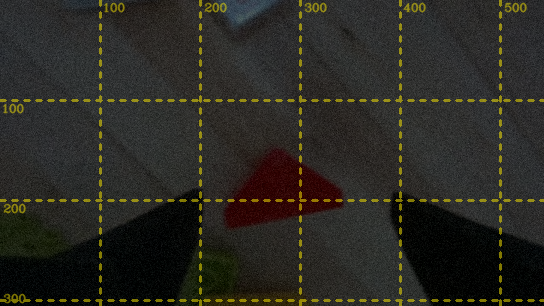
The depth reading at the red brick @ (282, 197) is 14.0 cm.
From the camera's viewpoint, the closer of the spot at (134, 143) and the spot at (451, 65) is the spot at (134, 143).
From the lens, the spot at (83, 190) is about 15.9 cm away.
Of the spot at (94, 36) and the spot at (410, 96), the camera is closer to the spot at (94, 36).
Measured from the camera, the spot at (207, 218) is 17.0 cm away.
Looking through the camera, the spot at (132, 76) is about 15.7 cm away.
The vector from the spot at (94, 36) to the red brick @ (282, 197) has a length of 13.7 cm.
